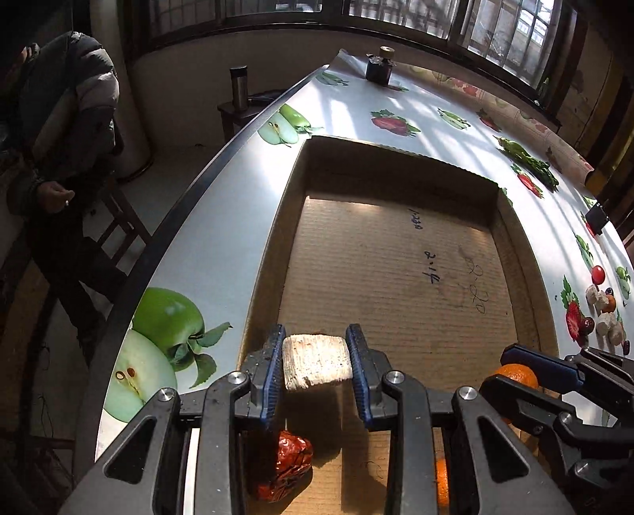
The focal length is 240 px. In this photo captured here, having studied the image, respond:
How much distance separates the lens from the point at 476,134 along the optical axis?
1.082 ft

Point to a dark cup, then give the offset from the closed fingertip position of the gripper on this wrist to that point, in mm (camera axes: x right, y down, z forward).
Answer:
(378,69), offset (133, -452, 248)

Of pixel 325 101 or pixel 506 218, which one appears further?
pixel 325 101

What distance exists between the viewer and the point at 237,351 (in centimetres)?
12.7

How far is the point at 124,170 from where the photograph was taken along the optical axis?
1.141 meters

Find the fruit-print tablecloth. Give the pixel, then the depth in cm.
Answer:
(221,238), 15.0 cm

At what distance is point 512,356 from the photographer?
3.83 inches

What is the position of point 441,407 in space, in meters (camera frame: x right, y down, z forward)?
(0.040, 0.044, 0.060)

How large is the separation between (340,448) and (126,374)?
0.400 feet

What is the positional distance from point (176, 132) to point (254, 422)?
179.2 cm

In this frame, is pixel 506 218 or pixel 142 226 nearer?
pixel 506 218

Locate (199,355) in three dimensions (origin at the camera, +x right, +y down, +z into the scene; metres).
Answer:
(-0.065, 0.050, 0.119)

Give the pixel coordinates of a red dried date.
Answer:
(287, 469)

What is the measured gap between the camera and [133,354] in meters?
0.100

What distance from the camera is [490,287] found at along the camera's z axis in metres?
0.158

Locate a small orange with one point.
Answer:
[441,481]

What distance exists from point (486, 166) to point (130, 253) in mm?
1311

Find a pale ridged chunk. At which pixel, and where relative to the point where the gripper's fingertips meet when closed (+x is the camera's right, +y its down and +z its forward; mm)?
(317, 360), offset (1, 2, -39)

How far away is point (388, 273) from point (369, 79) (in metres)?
0.492

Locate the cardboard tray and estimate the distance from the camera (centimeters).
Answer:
(522,253), 15.1 centimeters

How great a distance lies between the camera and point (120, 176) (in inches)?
45.75

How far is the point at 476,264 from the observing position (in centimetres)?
16.9

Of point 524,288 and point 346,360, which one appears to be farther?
point 524,288
